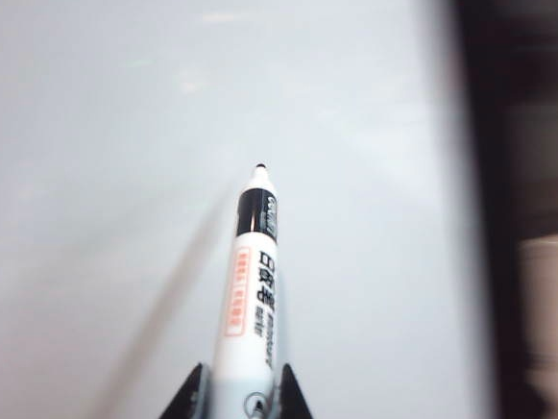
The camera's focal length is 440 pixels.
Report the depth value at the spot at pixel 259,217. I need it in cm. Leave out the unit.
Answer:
14.1
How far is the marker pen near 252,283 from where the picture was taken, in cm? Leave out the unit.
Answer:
11.6
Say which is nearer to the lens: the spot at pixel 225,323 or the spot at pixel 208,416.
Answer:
spot at pixel 208,416
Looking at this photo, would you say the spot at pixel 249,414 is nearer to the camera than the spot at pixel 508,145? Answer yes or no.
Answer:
yes
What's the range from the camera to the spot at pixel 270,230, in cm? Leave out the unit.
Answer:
13.9
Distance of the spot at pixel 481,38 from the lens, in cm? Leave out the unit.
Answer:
23.4
